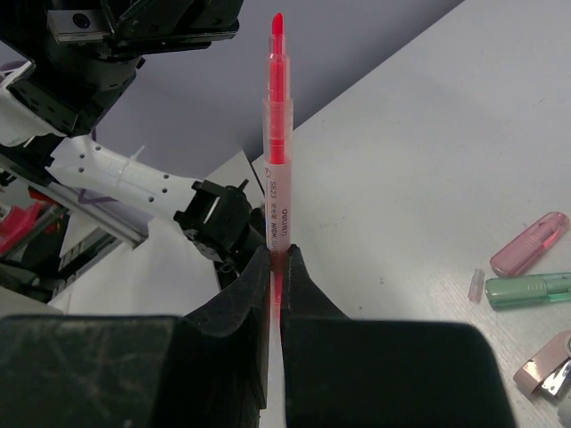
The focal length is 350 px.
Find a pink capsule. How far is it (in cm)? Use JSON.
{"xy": [516, 258], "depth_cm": 33.5}
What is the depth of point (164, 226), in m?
0.750
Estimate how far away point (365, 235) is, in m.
0.460
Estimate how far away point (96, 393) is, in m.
0.030
